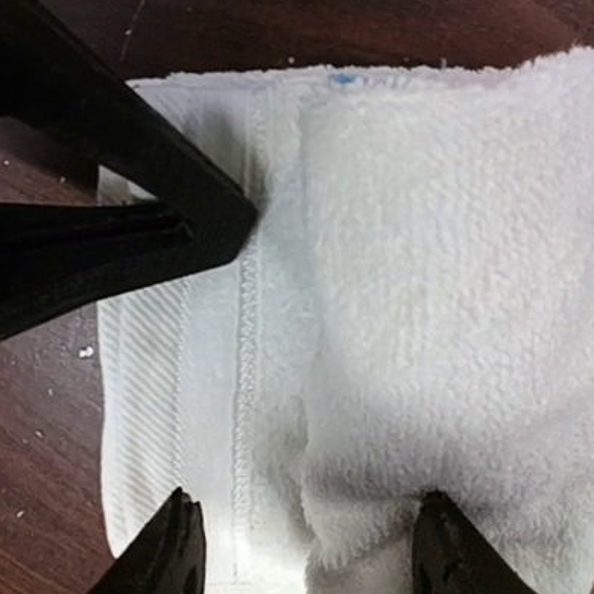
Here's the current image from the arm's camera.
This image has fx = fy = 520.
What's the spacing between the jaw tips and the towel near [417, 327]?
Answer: 4.4 cm
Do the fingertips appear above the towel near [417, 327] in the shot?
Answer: no
